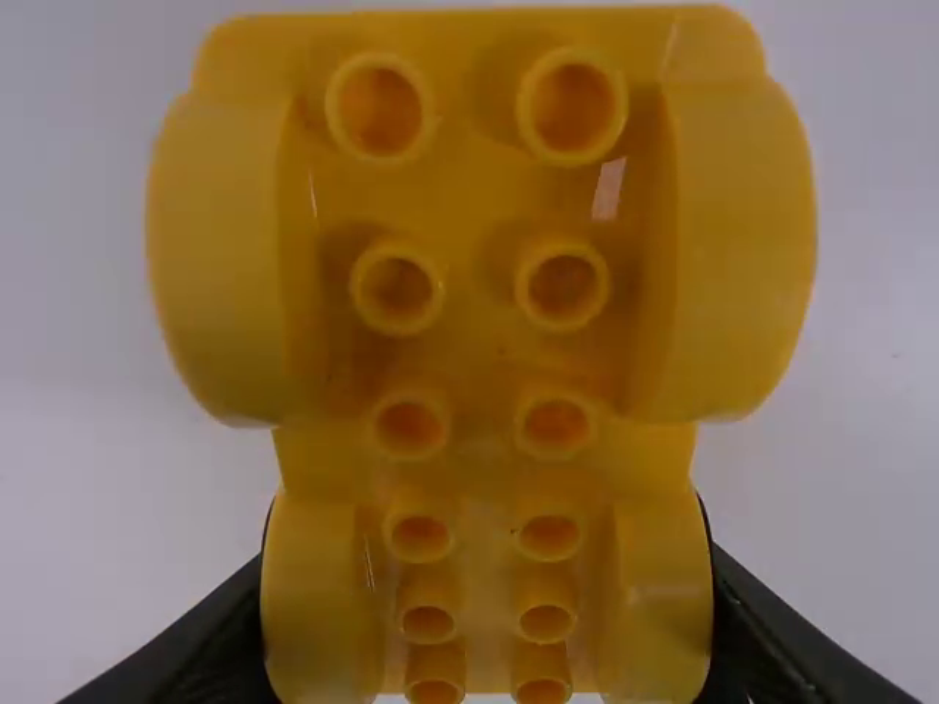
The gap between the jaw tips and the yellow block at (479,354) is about 4.6 cm.
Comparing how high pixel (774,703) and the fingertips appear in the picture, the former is lower.
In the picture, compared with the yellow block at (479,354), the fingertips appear lower.
